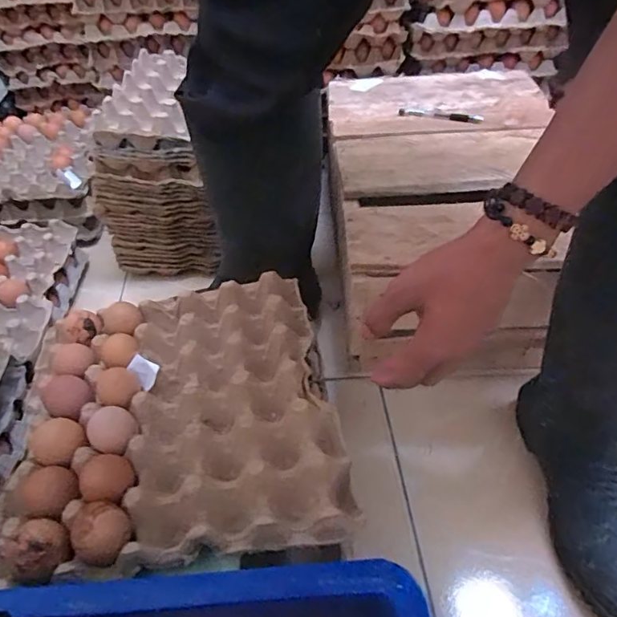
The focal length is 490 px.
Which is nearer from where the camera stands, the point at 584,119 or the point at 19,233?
the point at 584,119

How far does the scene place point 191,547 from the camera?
36.8cm

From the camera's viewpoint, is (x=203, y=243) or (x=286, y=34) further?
(x=203, y=243)

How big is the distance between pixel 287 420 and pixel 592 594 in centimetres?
34.1

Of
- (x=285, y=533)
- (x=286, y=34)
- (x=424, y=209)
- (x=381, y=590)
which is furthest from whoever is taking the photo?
(x=424, y=209)

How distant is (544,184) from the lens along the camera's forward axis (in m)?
0.31

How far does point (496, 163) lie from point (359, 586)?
24.23 inches

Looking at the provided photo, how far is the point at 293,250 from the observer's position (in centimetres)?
65.0

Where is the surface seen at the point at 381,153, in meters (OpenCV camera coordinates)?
(0.109, -0.235, 0.745)

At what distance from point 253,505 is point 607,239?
39.9 centimetres

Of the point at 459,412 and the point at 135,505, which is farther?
the point at 459,412

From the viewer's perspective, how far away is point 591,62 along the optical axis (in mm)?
308

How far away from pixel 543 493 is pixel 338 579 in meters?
0.37

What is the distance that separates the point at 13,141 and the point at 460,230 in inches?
35.31

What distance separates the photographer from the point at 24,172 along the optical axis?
0.89 m

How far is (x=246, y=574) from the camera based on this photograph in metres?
0.31

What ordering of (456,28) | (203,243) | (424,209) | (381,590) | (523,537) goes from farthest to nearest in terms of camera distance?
(456,28), (203,243), (424,209), (523,537), (381,590)

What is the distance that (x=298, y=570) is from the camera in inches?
12.52

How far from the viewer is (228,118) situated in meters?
0.49

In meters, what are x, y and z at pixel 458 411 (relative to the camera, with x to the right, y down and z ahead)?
(0.204, 0.140, 0.688)

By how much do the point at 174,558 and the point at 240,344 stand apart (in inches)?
8.09

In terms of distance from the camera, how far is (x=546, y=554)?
535 mm

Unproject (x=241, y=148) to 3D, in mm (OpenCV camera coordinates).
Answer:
(-70, -168, 506)
